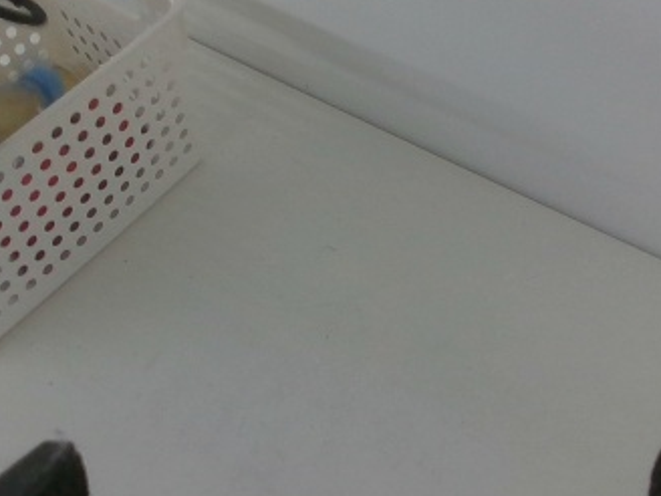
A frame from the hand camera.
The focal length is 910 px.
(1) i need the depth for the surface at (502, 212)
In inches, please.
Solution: 25.3 inches.
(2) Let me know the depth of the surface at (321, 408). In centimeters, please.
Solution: 56.2 centimeters.
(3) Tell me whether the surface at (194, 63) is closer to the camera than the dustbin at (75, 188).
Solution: No
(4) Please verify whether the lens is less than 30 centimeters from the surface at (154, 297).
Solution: No
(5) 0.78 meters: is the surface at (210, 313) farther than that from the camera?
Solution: No
